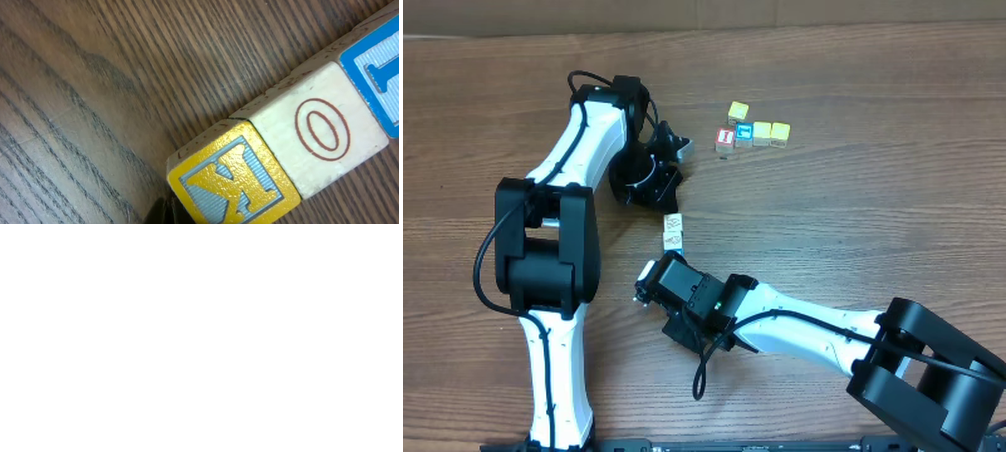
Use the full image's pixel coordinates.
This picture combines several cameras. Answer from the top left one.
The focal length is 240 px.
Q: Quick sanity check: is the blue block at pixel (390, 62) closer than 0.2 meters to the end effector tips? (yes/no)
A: yes
